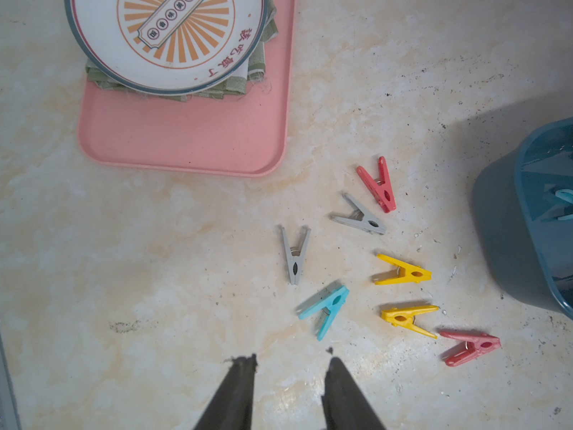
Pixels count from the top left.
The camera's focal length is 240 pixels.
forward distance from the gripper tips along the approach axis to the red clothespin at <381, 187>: 0.178m
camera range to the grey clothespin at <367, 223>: 0.245m
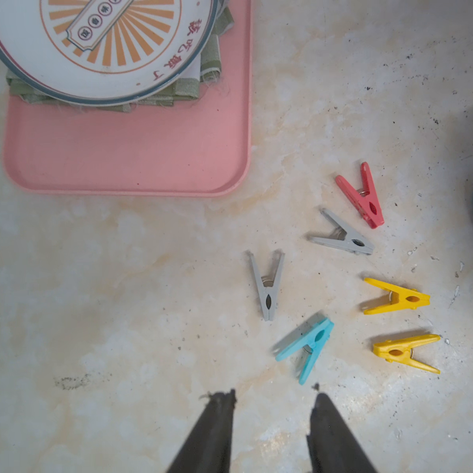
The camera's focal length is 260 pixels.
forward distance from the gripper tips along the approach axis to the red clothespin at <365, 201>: 0.162m
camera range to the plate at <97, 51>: 0.235m
